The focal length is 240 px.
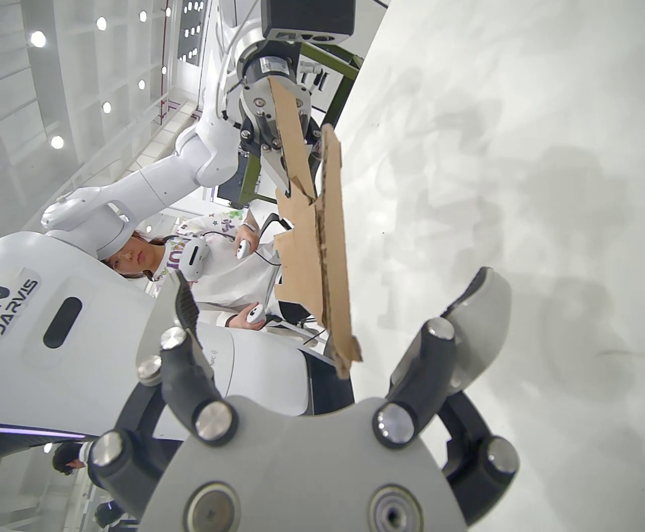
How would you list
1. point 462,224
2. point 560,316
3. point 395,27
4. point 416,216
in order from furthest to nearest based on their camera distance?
point 395,27
point 416,216
point 462,224
point 560,316

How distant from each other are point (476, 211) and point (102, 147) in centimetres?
647.9

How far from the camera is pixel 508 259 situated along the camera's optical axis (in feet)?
0.61

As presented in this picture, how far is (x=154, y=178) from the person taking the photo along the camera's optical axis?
1.517 ft

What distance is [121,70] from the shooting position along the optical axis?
4317 millimetres

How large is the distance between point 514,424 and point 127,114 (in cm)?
706.5

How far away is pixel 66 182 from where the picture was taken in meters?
3.88

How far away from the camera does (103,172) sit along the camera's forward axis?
4636 millimetres

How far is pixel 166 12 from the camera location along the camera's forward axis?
474.4cm

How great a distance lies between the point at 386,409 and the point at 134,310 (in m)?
0.44

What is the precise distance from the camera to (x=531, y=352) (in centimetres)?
15.9

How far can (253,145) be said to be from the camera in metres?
0.24

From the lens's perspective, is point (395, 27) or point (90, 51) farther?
point (90, 51)

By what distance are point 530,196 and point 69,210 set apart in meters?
0.66

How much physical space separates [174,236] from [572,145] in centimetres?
103.6

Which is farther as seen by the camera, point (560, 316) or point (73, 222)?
point (73, 222)

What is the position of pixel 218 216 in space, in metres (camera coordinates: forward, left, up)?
(0.969, 0.401, 0.136)

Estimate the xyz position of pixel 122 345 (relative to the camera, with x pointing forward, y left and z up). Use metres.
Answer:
(0.329, 0.282, -0.139)

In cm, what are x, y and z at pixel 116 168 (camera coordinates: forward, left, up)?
(492.7, 431.2, 175.2)

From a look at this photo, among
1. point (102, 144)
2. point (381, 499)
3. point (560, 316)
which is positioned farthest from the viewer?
point (102, 144)

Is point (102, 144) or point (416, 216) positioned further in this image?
point (102, 144)

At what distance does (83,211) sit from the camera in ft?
1.36

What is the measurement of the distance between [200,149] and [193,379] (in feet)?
1.64
